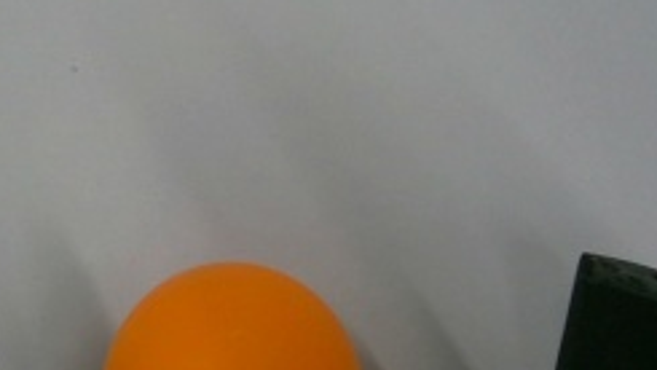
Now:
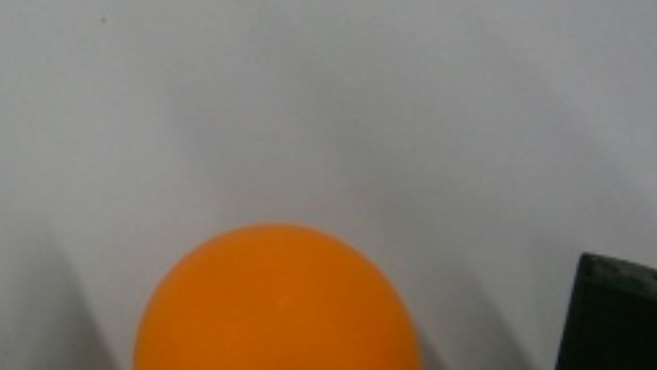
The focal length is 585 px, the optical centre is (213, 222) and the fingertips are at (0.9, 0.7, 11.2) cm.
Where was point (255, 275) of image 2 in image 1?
[211, 309]
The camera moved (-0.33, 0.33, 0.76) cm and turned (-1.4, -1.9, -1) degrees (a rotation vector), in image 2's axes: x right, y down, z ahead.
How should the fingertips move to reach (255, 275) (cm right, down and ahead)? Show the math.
Same point in image 1: (211, 309)
Lens distortion: small
Corrected for the turn = (211, 309) rotated by (1.4, 1.9, 1) degrees = (229, 295)
Disparity in x = 229 - 255 = -26 px
Pixels from centre = 229 - 213 = 16 px
Depth = (focal length * move right - pixels from centre * move ahead) / disparity = (585 * (-0.33) - 16 * 0.76) / (-26) = (-193.05 - 12.16) / (-26) = -205.21 / (-26) = 7.9 cm
Right of the camera = (x - centre x) * depth / focal length = (255 - 213) * 7.9 / 585 = 0.6 cm
Down from the camera = (y - centre y) * depth / focal length = (275 - 222) * 7.9 / 585 = 0.7 cm
Offset = (right, down, depth) - fingertips = (0.6, 0.7, 7.9) - (0.9, 0.7, 11.2) = (-0.3, 0.0, -3.3) cm
Would closing now pinch that exact spot? maybe
